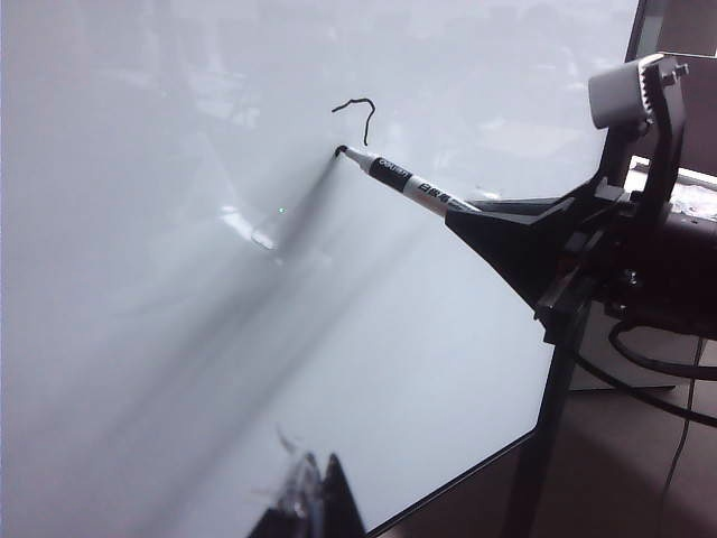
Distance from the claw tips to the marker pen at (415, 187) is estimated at twenty-five centimetres.
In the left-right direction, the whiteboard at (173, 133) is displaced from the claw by ten centimetres left.
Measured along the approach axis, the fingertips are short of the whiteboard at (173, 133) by twenty-one centimetres.
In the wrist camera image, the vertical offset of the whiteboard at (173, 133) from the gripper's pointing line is one centimetre up.
